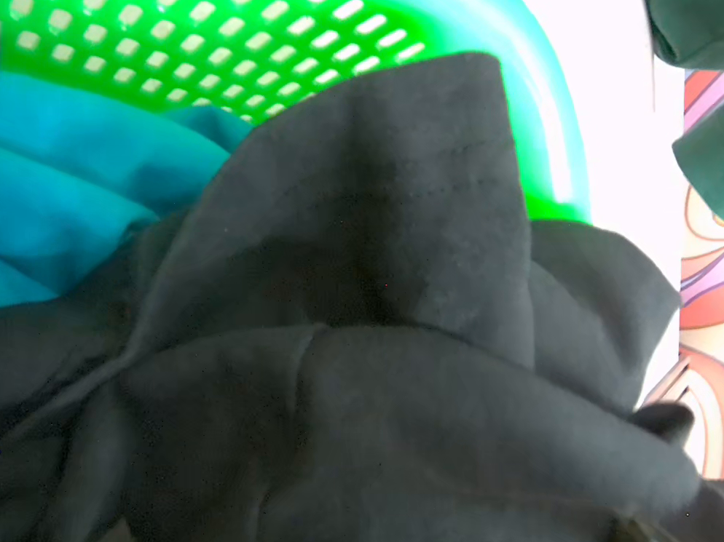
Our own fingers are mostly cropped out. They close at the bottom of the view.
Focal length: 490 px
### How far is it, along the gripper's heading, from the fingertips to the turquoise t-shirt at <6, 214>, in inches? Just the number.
0.8

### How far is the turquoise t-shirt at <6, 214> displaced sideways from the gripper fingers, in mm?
65 left

